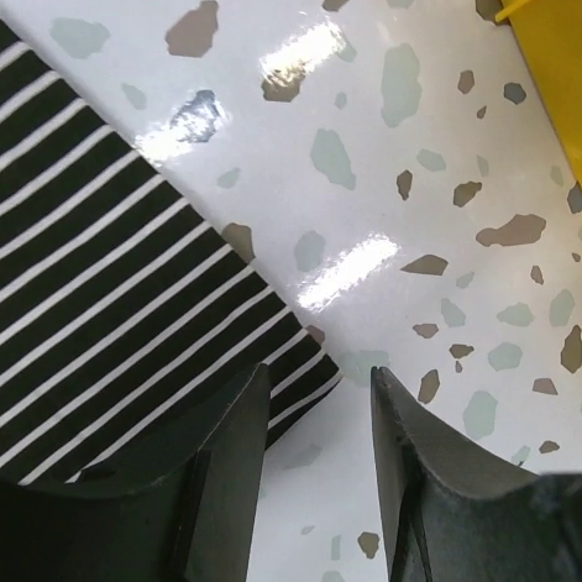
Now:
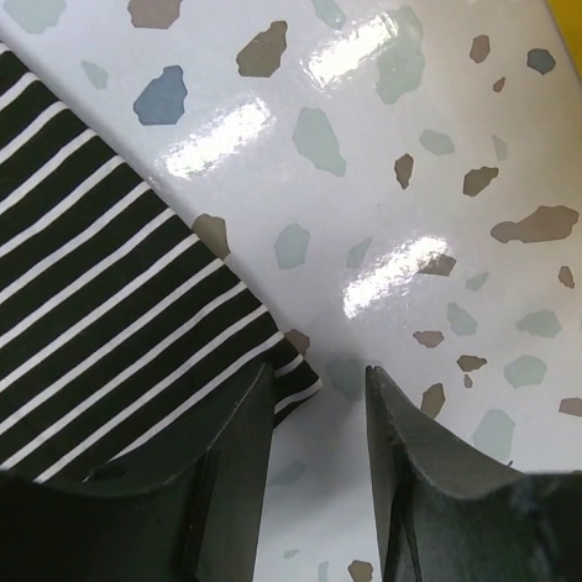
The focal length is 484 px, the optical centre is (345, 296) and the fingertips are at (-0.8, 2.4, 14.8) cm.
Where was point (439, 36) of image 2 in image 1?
[433, 70]
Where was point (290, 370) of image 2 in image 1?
[315, 363]
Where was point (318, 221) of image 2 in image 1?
[332, 229]
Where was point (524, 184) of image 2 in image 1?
[502, 196]
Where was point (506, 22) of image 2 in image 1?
[486, 60]
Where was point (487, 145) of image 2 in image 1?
[472, 163]
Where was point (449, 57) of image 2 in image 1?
[441, 88]
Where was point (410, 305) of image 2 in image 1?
[410, 302]
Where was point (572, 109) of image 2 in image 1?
[540, 133]
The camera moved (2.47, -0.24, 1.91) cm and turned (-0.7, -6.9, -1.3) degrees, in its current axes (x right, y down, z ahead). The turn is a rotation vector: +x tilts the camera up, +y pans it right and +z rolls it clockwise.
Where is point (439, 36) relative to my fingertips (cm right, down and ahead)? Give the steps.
In image 1: (433, 70)
Lens distortion: small
With the camera's turn undone = (433, 70) rotated by (0.7, 6.9, 1.3) degrees = (501, 58)
Parallax in x = 501 − 439 = 62 px
Pixels from centre = 501 − 345 = 156 px
Depth = (focal length × move right − pixels from centre × move ahead) ÷ parallax = (484 × 2.47 − 156 × 1.91) ÷ 62 = (1195.48 − 297.96) ÷ 62 = 897.52 ÷ 62 = 14.5 cm
Right of the camera = (x − centre x) × depth ÷ focal length = (439 − 345) × 14.5 ÷ 484 = 2.8 cm
Down from the camera = (y − centre y) × depth ÷ focal length = (36 − 296) × 14.5 ÷ 484 = -7.8 cm
From the fingertips = (right, down, depth) − fingertips = (2.8, -7.8, 14.5) − (-0.8, 2.4, 14.8) = (3.6, -10.2, -0.3) cm
Between the fingers? no
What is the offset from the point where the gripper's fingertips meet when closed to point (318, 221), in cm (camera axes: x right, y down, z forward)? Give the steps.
In image 1: (332, 229)
Lens distortion: small
With the camera's turn undone = (332, 229) rotated by (0.7, 6.9, 1.3) degrees = (392, 223)
Parallax in x = 392 − 318 = 74 px
Pixels from centre = 392 − 345 = 47 px
Depth = (focal length × move right − pixels from centre × move ahead) ÷ parallax = (484 × 2.47 − 47 × 1.91) ÷ 74 = (1195.48 − 89.77) ÷ 74 = 1105.71 ÷ 74 = 14.9 cm
Right of the camera = (x − centre x) × depth ÷ focal length = (318 − 345) × 14.9 ÷ 484 = -0.8 cm
Down from the camera = (y − centre y) × depth ÷ focal length = (221 − 296) × 14.9 ÷ 484 = -2.3 cm
From the fingertips = (right, down, depth) − fingertips = (-0.8, -2.3, 14.9) − (-0.8, 2.4, 14.8) = (0.0, -4.7, 0.1) cm
Between the fingers? no
